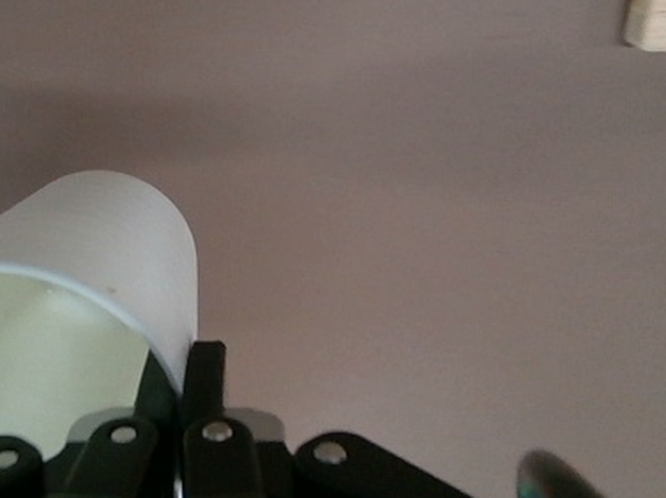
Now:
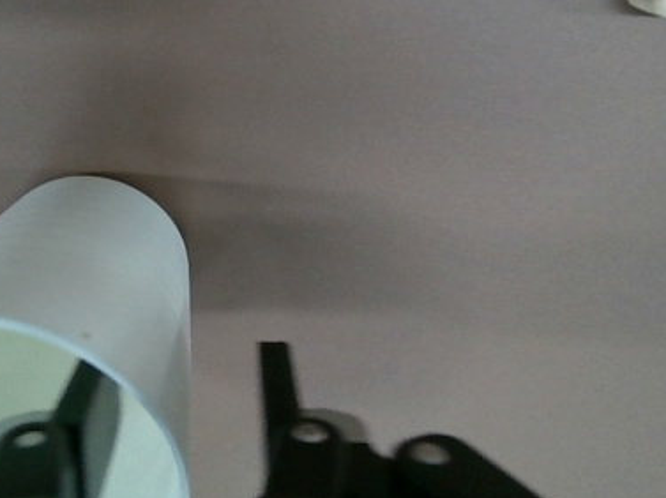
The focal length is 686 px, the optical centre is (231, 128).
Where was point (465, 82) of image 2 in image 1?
[542, 89]
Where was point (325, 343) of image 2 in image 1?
[465, 243]
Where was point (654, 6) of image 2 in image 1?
[639, 44]
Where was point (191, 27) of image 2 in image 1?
[393, 73]
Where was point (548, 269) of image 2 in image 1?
[591, 187]
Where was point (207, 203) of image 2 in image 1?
[398, 169]
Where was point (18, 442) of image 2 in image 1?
on the gripper
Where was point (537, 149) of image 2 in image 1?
[583, 121]
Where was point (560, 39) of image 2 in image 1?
[593, 62]
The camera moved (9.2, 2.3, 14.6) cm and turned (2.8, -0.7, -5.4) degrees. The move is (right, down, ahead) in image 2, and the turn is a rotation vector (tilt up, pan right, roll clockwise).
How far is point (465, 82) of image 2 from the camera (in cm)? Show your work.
In image 1: (542, 89)
Lens distortion: small
Without the rotation = (542, 89) rotated by (-2.8, 0.7, 5.4) degrees = (553, 152)
Shift in x = 553 - 465 = 88 px
Pixels from centre = 553 - 231 = 322 px
Depth = (focal length × move right - pixels from centre × move ahead) / shift = (686 × 9.2 - 322 × 14.6) / 88 = (6311.2 - 4701.2) / 88 = 1610 / 88 = 18.3 cm
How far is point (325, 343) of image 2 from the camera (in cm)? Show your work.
In image 1: (465, 243)
Lens distortion: small
Without the rotation = (465, 243) rotated by (-2.8, 0.7, 5.4) degrees = (463, 301)
Shift in x = 463 - 325 = 138 px
Pixels from centre = 463 - 231 = 232 px
Depth = (focal length × move right - pixels from centre × move ahead) / shift = (686 × 9.2 - 232 × 14.6) / 138 = (6311.2 - 3387.2) / 138 = 2924 / 138 = 21.2 cm
